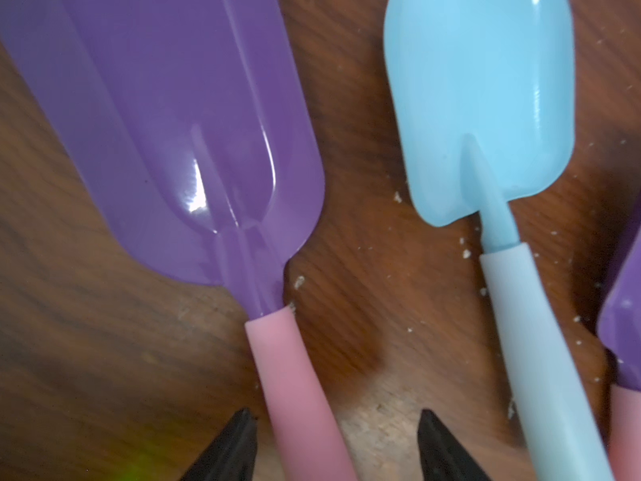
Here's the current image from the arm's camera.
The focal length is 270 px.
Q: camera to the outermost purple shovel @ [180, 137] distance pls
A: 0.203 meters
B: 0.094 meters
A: B
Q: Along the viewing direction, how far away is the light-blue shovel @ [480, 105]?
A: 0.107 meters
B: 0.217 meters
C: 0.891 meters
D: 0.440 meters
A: A
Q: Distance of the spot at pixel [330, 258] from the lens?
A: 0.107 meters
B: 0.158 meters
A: A
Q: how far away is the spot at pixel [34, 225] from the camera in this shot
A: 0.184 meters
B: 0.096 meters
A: B
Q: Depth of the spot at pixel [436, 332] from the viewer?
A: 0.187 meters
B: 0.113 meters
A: B
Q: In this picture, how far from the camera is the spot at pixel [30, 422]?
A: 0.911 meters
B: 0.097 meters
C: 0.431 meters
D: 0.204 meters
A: B
